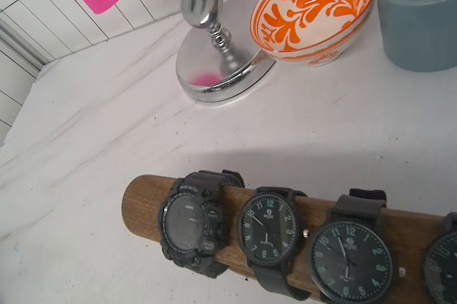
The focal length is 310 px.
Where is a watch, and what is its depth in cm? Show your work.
Location: (192, 221)
Edges: (187, 268), (206, 171)
Span in pixels = √((206 - 187)² + (268 - 171)²) = 99 px
True span ≈ 6.5 cm
Depth = focal length · true span / span in pixels = 310 · 6.5 / 99 = 20.4 cm
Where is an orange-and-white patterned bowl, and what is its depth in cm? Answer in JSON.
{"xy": [313, 10], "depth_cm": 33.7}
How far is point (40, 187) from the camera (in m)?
0.538
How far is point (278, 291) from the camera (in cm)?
19.5
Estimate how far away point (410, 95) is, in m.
0.265
